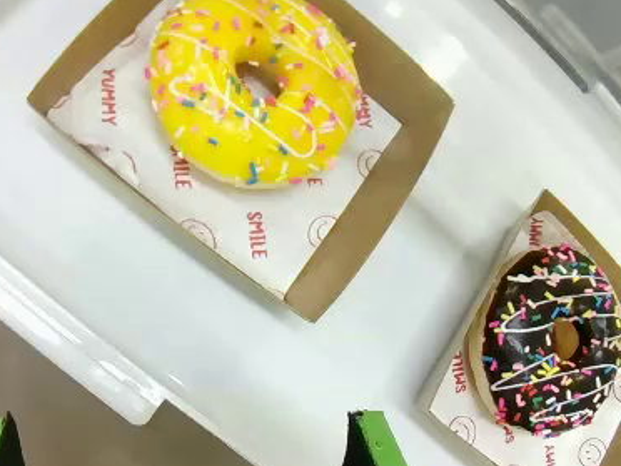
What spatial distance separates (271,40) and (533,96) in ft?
0.59

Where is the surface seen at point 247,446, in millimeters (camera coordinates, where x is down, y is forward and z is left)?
(86, 232, 24)

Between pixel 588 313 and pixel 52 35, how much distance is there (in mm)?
286

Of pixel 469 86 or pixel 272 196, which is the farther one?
pixel 469 86

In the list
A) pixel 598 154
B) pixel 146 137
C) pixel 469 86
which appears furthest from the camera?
pixel 598 154

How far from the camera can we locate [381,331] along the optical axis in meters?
0.28

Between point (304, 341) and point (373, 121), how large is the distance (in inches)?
4.36

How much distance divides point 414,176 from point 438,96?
0.04m

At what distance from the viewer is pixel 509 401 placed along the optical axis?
0.26 meters

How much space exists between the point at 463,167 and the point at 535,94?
8.2 centimetres

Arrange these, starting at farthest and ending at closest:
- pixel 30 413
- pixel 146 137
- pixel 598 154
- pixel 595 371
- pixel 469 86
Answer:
pixel 598 154, pixel 469 86, pixel 595 371, pixel 146 137, pixel 30 413

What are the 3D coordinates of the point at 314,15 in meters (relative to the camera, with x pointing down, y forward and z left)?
(-0.095, 0.255, -0.004)

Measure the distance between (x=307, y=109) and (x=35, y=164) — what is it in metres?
0.12

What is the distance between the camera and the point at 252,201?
0.26 m

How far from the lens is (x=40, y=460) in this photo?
217 mm

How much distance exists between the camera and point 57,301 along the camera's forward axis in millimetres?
225

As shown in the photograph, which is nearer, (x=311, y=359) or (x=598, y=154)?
(x=311, y=359)

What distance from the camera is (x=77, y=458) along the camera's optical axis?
0.22 meters

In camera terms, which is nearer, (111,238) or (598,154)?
(111,238)

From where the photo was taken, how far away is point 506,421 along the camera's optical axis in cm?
26.7

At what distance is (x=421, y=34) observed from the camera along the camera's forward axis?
319 mm

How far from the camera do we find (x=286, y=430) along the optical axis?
9.92 inches

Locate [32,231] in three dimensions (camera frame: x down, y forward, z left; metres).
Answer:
(-0.001, 0.227, 0.112)
